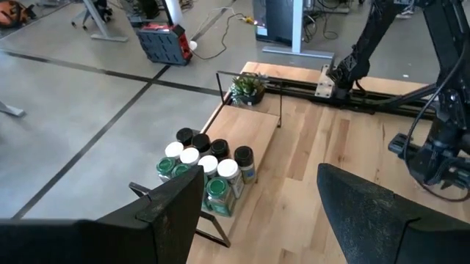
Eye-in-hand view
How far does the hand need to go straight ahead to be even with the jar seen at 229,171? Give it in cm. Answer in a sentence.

The jar seen at 229,171 is 35.4 cm ahead.

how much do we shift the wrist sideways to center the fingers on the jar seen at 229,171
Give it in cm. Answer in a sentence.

It's 2.7 cm left.

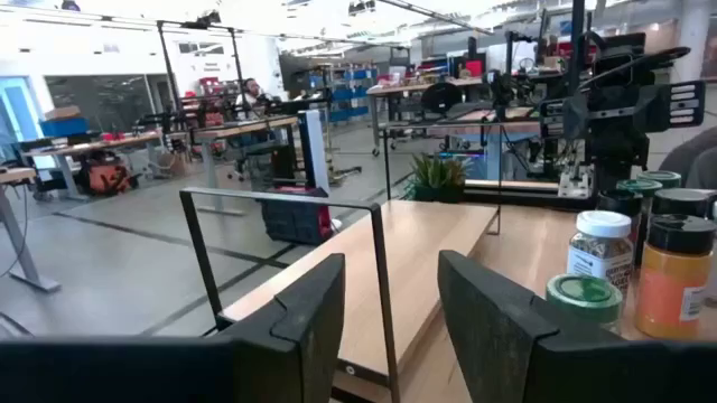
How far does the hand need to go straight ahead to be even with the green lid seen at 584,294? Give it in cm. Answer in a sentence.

The green lid seen at 584,294 is 15.6 cm ahead.

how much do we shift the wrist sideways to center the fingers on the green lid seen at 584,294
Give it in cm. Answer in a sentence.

It's 17.2 cm right.

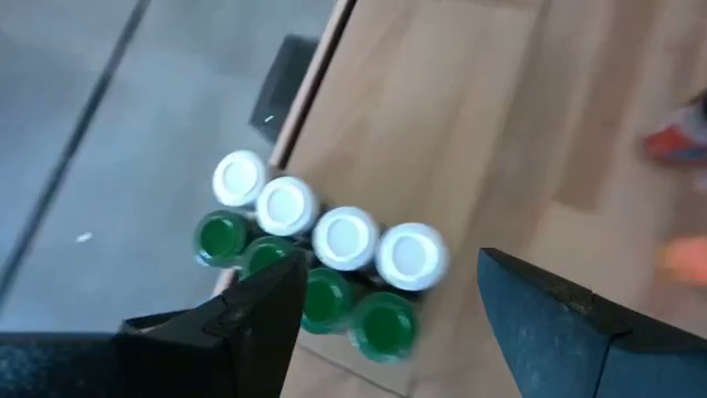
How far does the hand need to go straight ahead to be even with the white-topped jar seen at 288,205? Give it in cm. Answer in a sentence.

The white-topped jar seen at 288,205 is 14.7 cm ahead.

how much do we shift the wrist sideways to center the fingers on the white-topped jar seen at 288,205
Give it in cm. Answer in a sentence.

It's 5.9 cm left.

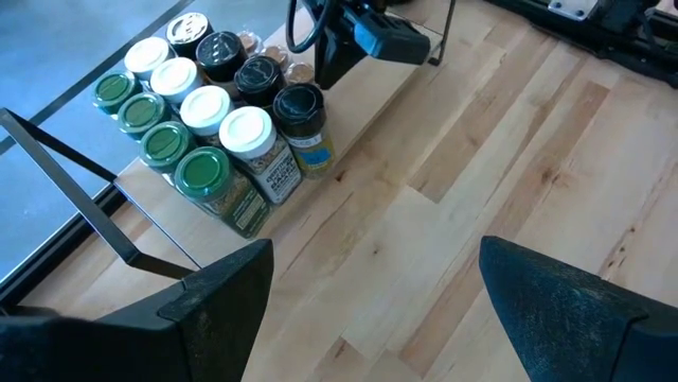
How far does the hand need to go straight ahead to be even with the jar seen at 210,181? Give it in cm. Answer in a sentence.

The jar seen at 210,181 is 15.4 cm ahead.

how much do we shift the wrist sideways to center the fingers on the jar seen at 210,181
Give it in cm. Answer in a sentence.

It's 11.1 cm left.

